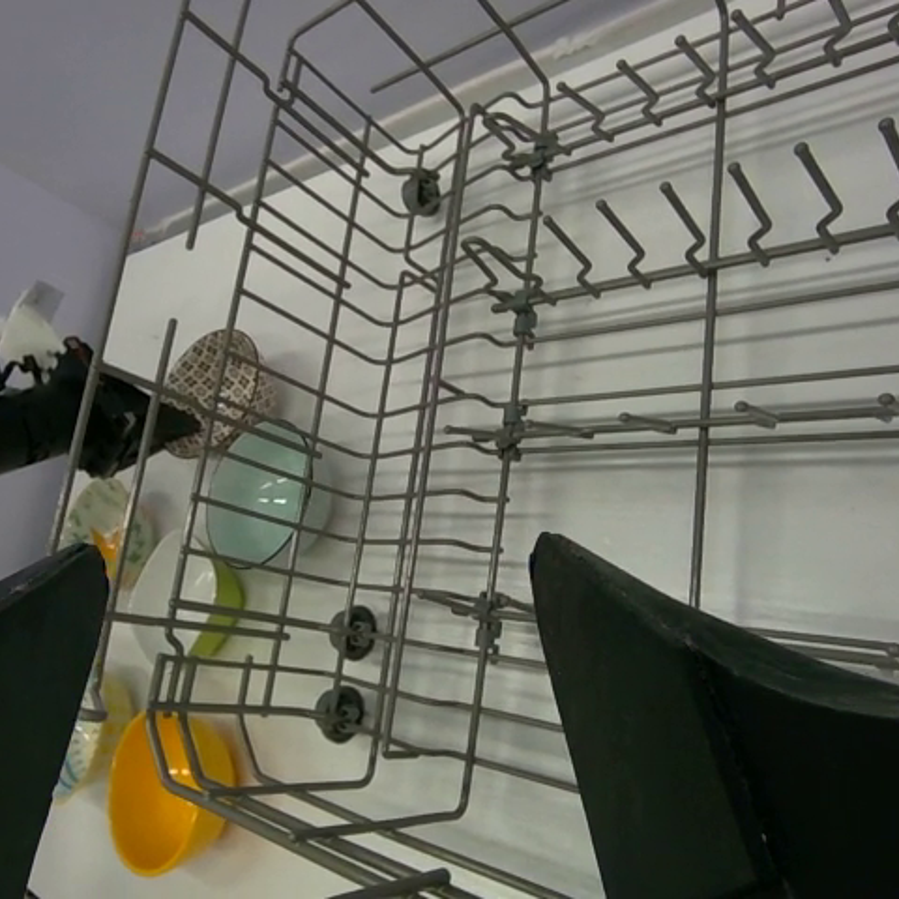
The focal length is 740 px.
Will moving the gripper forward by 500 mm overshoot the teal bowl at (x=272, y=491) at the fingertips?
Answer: yes
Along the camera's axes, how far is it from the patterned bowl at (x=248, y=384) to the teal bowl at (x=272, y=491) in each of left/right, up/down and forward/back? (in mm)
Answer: right: 21 mm, then down: 84 mm, then back: 13 mm
